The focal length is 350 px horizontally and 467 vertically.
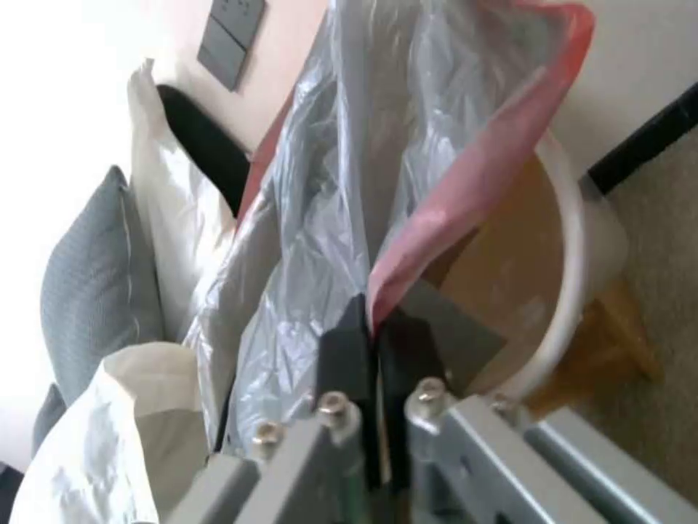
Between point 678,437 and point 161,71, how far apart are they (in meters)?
1.050

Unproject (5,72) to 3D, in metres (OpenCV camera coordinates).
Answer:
(-0.870, -0.364, 0.882)

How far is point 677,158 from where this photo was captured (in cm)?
61.7

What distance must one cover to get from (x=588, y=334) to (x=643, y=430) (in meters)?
0.132

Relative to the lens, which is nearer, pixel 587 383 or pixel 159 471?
pixel 159 471

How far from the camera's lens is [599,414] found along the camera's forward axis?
551 millimetres

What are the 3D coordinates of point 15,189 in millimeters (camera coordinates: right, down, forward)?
(-1093, -184, 1139)

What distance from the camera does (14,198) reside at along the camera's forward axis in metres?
1.165

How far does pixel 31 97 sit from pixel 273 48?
0.701 meters

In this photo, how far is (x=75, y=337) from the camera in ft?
2.041

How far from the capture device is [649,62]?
0.573 m

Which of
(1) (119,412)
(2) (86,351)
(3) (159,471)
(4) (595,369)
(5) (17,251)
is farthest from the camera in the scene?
(5) (17,251)

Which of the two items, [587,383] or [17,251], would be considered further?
[17,251]

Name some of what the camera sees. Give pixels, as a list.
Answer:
- cream trash can [582, 292]

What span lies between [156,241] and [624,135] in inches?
36.31

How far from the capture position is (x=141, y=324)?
2.127 ft

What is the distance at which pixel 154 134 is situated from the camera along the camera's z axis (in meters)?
0.761

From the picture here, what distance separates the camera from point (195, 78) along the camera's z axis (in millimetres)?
781
